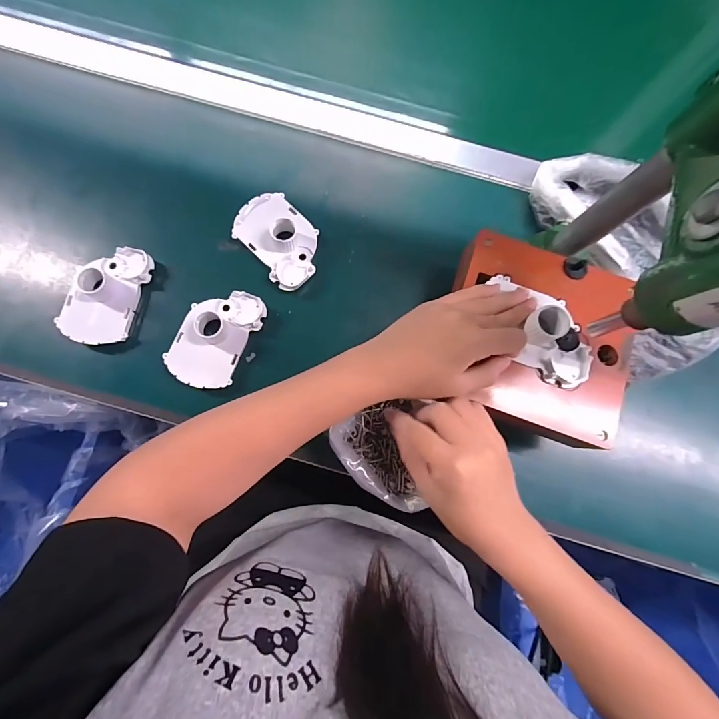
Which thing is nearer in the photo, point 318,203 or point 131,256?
point 131,256

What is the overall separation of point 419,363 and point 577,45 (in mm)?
670

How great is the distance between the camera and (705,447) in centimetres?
39.9

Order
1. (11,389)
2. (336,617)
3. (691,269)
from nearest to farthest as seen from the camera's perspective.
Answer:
(691,269), (336,617), (11,389)

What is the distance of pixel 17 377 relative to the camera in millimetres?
339

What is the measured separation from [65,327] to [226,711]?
33.9cm

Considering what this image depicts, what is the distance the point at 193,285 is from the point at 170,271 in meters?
0.029

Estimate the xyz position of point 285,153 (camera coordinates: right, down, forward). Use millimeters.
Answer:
(-82, -227, 406)

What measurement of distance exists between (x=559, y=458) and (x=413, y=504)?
0.560 feet

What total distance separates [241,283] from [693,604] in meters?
0.853

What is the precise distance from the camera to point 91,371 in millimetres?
348

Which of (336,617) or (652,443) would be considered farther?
(652,443)

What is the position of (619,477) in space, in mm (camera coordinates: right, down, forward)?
(254, 116, 392)

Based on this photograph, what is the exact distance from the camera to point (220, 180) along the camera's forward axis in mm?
391

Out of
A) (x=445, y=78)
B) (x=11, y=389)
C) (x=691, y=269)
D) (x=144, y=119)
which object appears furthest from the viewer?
(x=445, y=78)

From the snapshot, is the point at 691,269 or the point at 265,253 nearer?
the point at 691,269

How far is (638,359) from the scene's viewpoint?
0.382 m

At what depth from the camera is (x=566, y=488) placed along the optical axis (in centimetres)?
39.1

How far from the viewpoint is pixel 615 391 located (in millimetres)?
329

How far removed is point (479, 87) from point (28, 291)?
70.6 cm

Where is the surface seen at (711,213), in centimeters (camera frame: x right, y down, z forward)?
(16.5, -6.9, 19.0)

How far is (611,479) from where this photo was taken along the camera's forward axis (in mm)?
392

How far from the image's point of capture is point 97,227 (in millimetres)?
375
